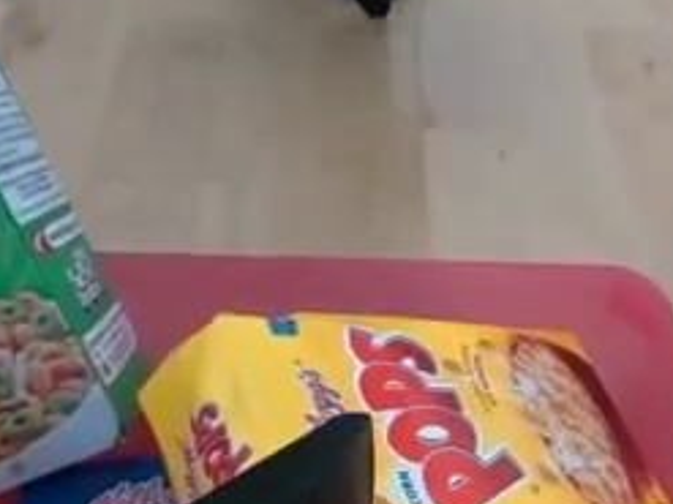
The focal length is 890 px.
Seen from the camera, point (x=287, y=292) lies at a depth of 10.2 inches.
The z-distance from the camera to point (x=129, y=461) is 9.7 inches.
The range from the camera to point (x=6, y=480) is 9.2 inches.
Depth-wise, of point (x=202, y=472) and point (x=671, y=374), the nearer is point (x=202, y=472).
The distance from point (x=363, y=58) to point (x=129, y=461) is 10.4 inches.
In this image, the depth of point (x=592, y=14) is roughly 19.3 inches.
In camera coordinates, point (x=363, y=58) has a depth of 17.8 inches.
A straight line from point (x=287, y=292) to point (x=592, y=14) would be 12.5 inches long.
